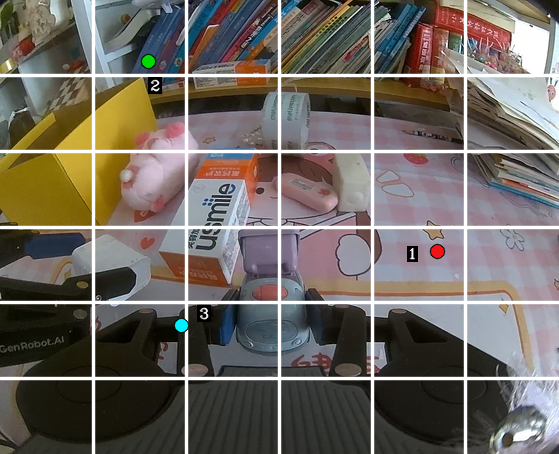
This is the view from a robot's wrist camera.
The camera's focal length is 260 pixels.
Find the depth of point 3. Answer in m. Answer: About 0.079 m from the camera.
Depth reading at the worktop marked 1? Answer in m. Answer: About 0.218 m from the camera.
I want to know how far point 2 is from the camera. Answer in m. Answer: It's 0.451 m away.
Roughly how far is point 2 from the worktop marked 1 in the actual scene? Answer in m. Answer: I get 0.643 m.
